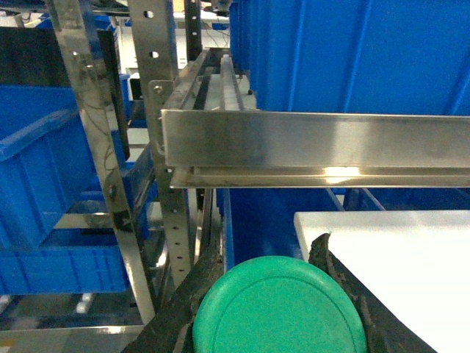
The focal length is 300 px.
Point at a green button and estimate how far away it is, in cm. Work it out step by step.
Position in the image: (279, 309)
Edge pixels: (200, 304), (352, 304)
Size in the image = 352 - 200 = 152 px
Actual size ~ 3.5 cm
Depth = focal length * actual size / size in the image = 300 * 3.5 / 152 = 6.9 cm
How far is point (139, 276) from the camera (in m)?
0.674
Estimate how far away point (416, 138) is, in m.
0.368
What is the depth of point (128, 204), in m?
0.535
